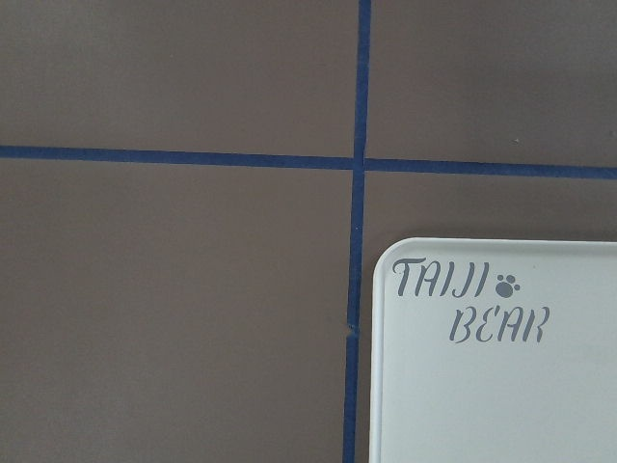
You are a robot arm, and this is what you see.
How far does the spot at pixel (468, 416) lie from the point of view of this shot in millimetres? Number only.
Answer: 366
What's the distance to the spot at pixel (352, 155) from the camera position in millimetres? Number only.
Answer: 366
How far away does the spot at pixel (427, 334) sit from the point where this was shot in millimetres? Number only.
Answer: 366
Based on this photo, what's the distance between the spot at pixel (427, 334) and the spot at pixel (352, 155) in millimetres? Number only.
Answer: 158
